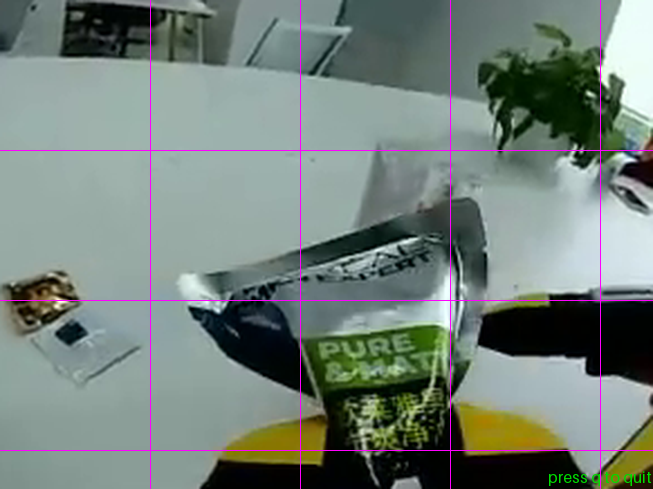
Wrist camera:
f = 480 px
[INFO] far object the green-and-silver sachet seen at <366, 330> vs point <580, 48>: point <580, 48>
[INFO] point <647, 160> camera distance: 1.30 meters
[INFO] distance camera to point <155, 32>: 3.19 meters
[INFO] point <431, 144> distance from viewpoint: 1.02 meters
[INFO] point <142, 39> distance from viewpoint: 3.16 meters
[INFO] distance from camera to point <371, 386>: 0.11 meters
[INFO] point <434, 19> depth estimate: 3.02 meters
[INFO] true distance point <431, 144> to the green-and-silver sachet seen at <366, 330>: 0.96 meters
